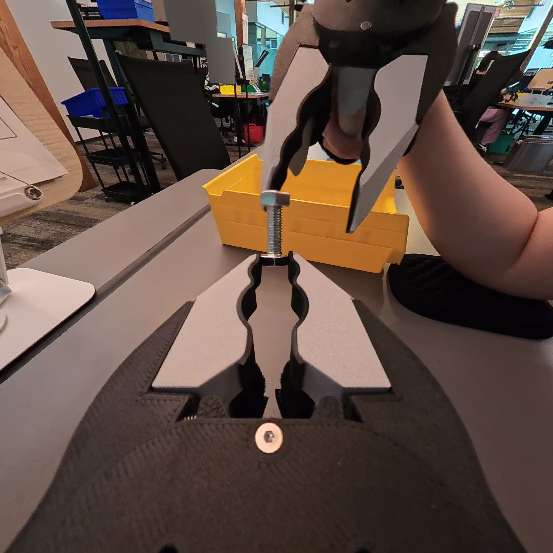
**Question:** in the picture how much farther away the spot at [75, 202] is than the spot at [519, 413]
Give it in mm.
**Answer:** 2042 mm.

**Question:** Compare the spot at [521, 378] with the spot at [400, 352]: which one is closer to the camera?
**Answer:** The spot at [400, 352].

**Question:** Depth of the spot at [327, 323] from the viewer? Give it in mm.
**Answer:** 84 mm.

